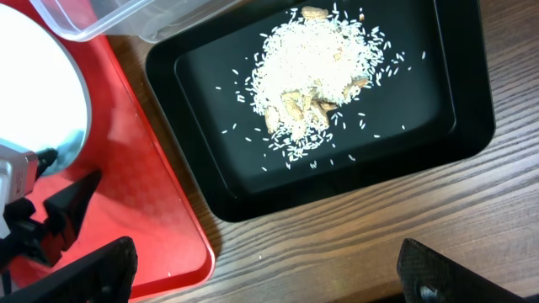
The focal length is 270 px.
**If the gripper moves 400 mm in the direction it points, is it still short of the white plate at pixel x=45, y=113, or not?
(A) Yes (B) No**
B

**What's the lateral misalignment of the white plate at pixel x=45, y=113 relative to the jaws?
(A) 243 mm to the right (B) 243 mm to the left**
B

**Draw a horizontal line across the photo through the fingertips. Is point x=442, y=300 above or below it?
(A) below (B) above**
A

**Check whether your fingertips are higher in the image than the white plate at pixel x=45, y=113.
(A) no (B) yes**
A

